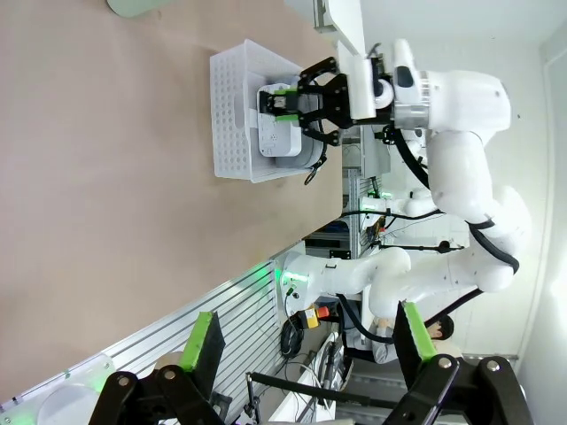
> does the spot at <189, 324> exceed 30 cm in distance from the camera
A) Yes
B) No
A) Yes
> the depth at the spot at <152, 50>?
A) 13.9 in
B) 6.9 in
A) 13.9 in
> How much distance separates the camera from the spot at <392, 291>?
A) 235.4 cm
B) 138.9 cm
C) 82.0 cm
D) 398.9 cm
C) 82.0 cm
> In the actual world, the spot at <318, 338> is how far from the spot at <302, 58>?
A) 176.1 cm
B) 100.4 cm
B) 100.4 cm
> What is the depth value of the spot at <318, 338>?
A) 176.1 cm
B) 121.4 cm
B) 121.4 cm
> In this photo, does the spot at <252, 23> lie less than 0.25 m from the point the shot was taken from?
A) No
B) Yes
A) No
